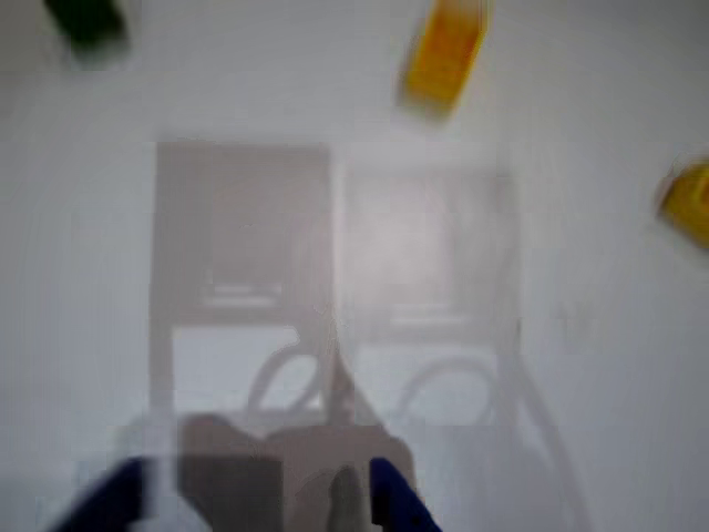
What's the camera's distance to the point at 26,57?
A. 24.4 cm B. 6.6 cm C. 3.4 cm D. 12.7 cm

D. 12.7 cm

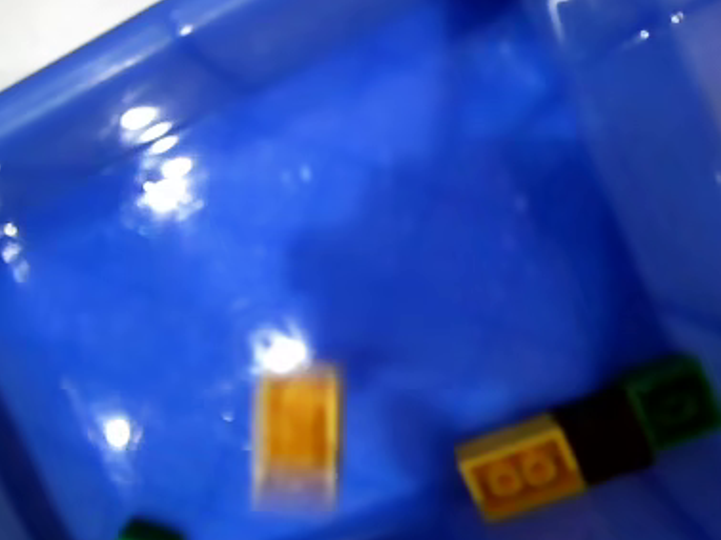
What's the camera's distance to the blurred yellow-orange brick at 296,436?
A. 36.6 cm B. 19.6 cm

B. 19.6 cm

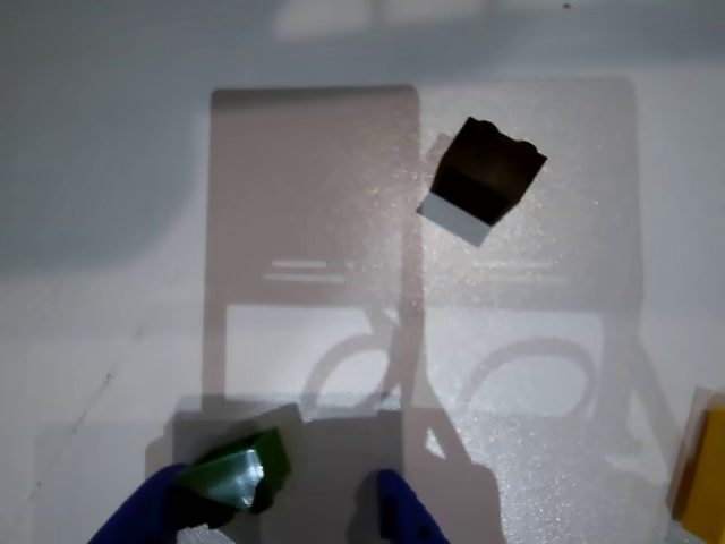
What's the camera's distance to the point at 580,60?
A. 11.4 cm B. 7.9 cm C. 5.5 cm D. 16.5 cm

A. 11.4 cm

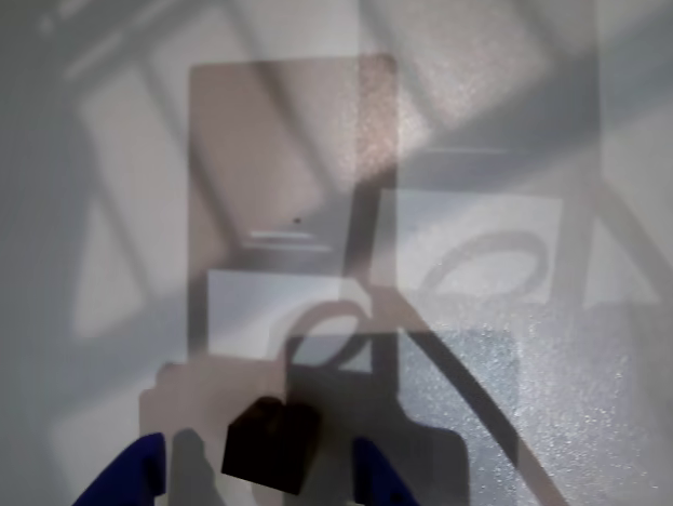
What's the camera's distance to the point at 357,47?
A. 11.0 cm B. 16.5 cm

A. 11.0 cm

